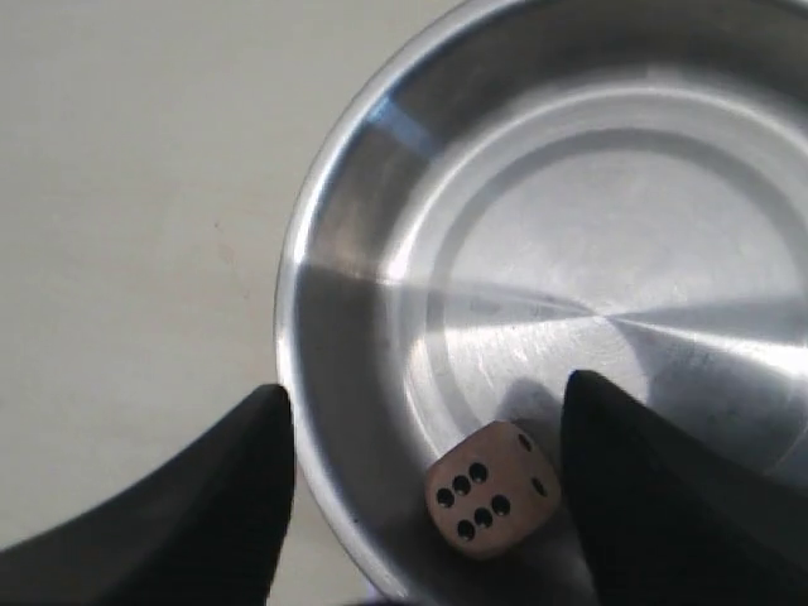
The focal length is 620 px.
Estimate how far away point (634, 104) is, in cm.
18.5
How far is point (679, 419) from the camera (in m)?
0.174
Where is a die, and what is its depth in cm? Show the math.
Location: (491, 490)
Edge pixels: (439, 530), (543, 452)
Span in the image = sqrt((543 - 439)^2 + (530 - 452)^2) = 130 px
True span: about 3.6 cm
Depth = focal length * true span / span in the image = 620 * 3.6 / 130 = 17.2 cm
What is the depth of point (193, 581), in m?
0.071
